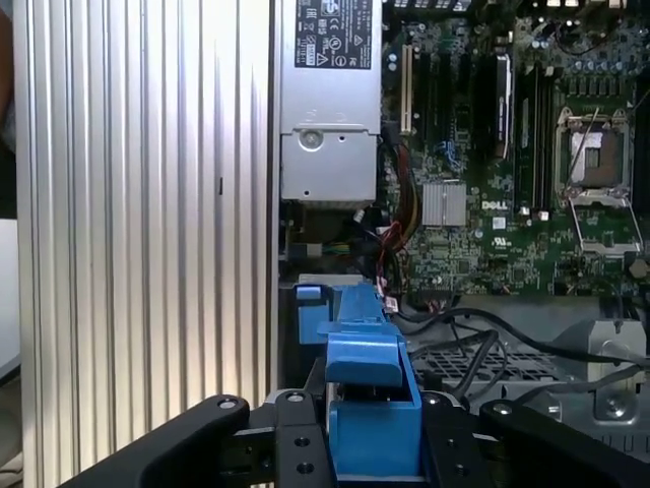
Quick check: how far is the surface at x=23, y=234 from the surface at x=170, y=474?
Around 438 millimetres
Between the surface at x=352, y=240 and the surface at x=170, y=474, which is at greater depth?
The surface at x=352, y=240
which one closer to camera, the surface at x=417, y=105 or the surface at x=338, y=47?
The surface at x=338, y=47
Find the real distance, not the image one, between the surface at x=417, y=105 and the surface at x=120, y=205.
Around 324 millimetres
what depth is the surface at x=206, y=342 at
Around 427 millimetres
How far does the camera sit from the surface at x=120, y=205?
Around 419 millimetres
Using depth, how far is the surface at x=206, y=342 from the surface at x=338, y=47?
Around 314 millimetres
How far is the surface at x=23, y=234 from where the picture was taken?
Around 419 millimetres
